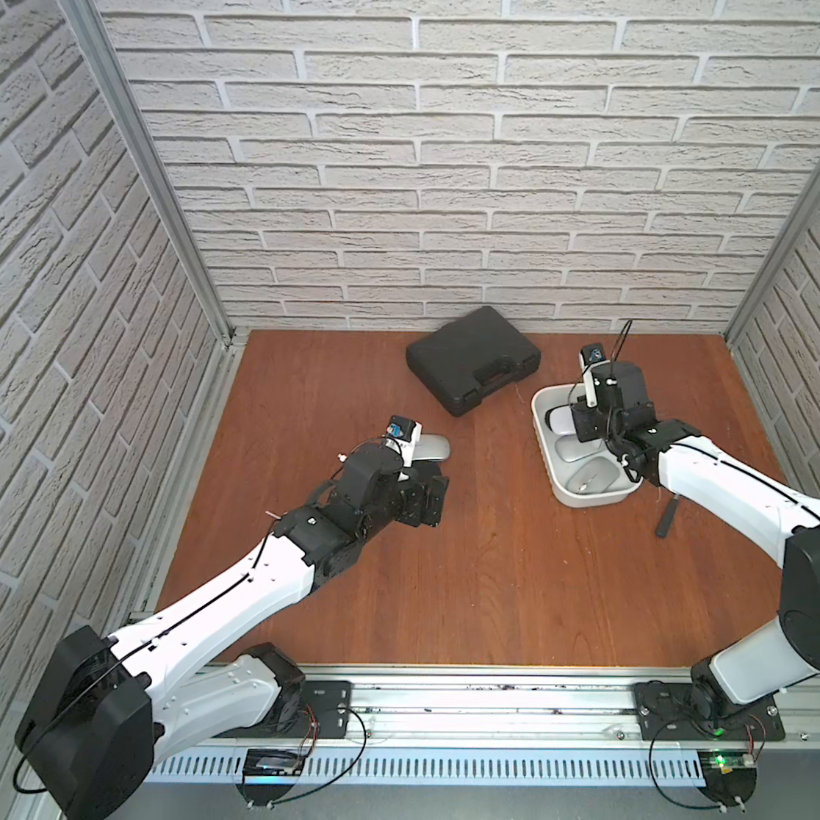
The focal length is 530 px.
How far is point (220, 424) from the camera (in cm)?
107.4
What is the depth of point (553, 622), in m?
0.84
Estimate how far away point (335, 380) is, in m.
1.15
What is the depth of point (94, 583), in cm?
82.8
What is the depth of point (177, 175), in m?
0.97
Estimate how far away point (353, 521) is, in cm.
60.9
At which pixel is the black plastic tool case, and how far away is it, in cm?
(463, 359), 111.7 cm
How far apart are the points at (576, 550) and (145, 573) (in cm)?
74.9
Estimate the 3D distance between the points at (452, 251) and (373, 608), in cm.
69.5
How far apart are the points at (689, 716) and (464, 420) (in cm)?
60.0
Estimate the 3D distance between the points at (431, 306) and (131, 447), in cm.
65.4
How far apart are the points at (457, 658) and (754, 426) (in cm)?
74.2
